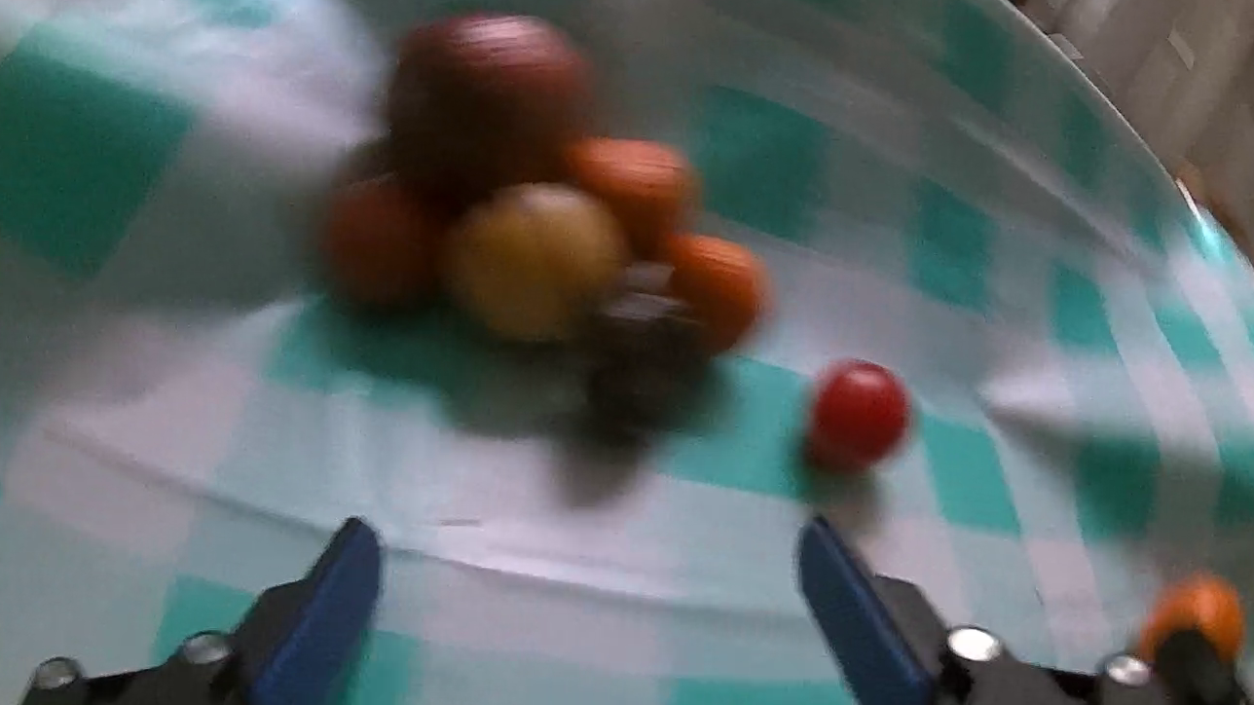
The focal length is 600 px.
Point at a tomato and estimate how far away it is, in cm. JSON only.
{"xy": [857, 405], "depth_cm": 17.0}
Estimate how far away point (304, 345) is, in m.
0.15
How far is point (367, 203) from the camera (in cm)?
15.4
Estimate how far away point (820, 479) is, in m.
0.18
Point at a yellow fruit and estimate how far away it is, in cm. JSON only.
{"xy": [533, 260], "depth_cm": 14.7}
